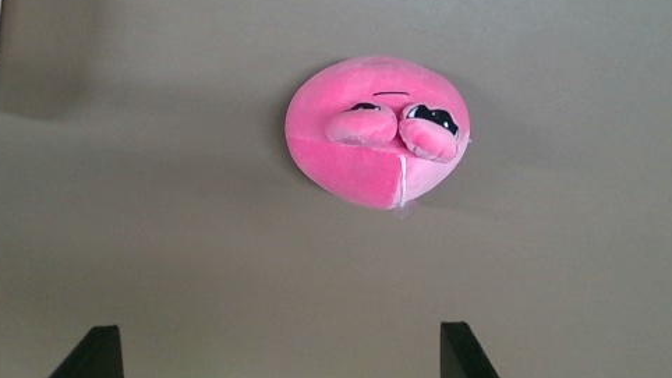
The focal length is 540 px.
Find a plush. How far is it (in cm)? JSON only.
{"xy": [377, 124], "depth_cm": 44.1}
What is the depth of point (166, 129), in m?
0.65
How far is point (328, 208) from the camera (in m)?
0.66
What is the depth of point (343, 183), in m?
0.54
